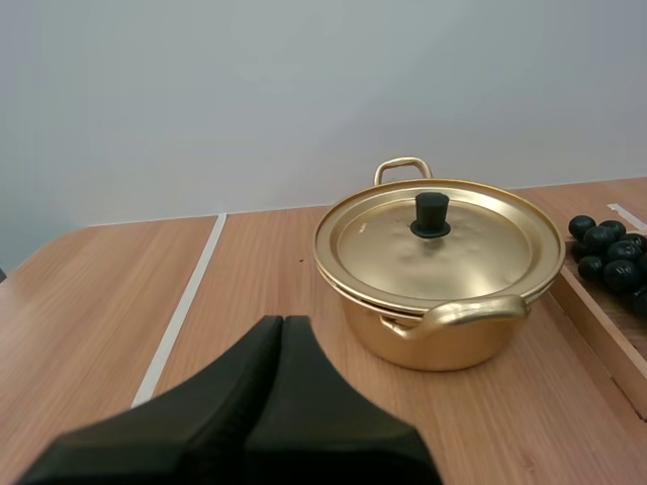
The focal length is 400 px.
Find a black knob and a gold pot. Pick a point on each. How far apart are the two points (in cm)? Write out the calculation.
Black knob: pixel (432, 204), depth ~ 26.3 cm
Gold pot: pixel (437, 263), depth ~ 25.1 cm
Offset across the image ~ 3.8 cm
Depth offset = 26.3 - 25.1 = 1.2 cm
Distance = sqrt(offset across the image**2 + depth offset**2) = sqrt(3.8**2 + 1.2**2) = 4.0 cm
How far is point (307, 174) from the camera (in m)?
0.48
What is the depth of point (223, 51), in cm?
40.0
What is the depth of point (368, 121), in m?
0.44
